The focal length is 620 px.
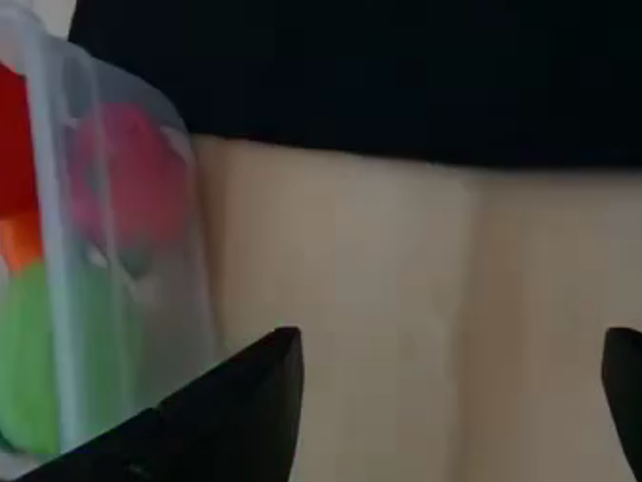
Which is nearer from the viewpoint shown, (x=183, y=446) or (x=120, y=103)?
(x=183, y=446)

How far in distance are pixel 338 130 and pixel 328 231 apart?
3.8 centimetres

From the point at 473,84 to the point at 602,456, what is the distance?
0.13 metres

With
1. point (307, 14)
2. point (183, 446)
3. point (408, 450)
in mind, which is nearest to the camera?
point (183, 446)

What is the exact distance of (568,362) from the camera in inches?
7.59

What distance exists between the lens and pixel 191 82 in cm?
27.0

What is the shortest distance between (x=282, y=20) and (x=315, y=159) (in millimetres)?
57

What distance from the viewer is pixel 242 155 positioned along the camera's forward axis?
26.2cm

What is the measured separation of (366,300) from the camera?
23.1cm

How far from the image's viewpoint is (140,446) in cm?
6.7

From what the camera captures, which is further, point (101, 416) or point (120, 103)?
point (120, 103)

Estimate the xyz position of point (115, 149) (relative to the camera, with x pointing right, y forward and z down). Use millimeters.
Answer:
(-72, 229, -32)

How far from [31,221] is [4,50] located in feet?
0.20

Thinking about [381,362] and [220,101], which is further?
[220,101]

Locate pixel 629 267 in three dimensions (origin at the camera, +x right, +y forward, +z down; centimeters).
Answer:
(9.8, 18.5, 0.8)

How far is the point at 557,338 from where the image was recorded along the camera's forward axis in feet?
0.64

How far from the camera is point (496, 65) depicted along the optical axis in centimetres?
20.1

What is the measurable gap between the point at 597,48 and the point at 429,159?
0.213 ft

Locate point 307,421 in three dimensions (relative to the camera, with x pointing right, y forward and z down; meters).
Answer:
(-0.005, 0.241, 0.071)

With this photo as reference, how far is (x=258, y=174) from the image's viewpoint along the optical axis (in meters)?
0.26

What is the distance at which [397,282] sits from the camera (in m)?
0.23

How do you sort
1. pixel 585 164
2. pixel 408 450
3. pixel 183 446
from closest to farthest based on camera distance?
pixel 183 446 → pixel 585 164 → pixel 408 450

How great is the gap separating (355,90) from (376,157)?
0.03 m
